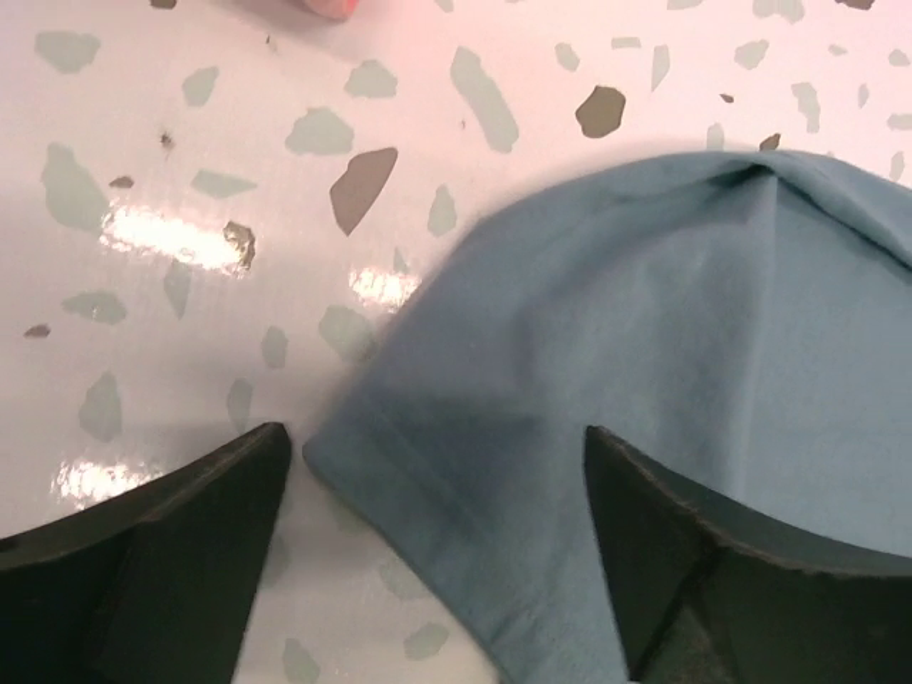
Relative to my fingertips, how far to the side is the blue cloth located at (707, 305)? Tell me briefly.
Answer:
Just about 8.5 centimetres right.
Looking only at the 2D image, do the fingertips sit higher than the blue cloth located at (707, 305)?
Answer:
No.
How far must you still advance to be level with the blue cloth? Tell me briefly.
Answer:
The blue cloth: 4.5 centimetres.
